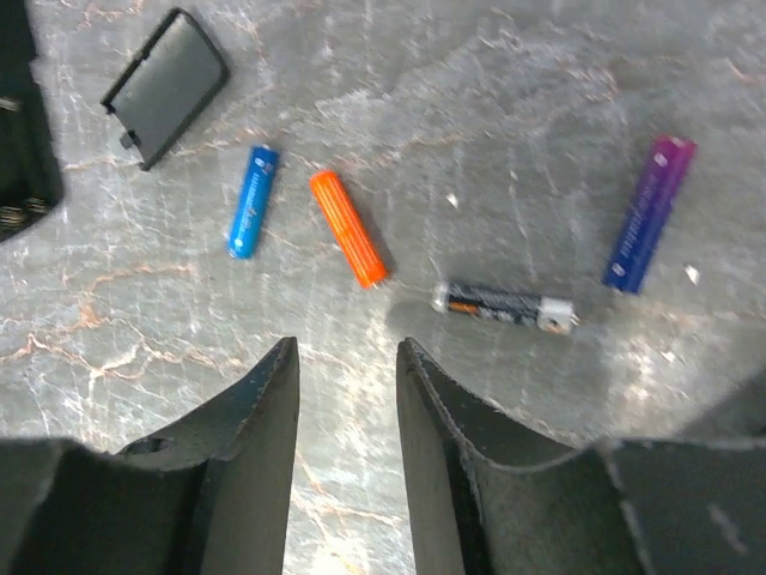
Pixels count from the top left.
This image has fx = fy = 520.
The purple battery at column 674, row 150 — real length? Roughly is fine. 4 centimeters.
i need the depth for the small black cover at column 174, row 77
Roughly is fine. 21 centimeters.
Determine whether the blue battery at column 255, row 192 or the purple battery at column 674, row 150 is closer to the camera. The purple battery.
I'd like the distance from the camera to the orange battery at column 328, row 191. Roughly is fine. 18 centimeters.
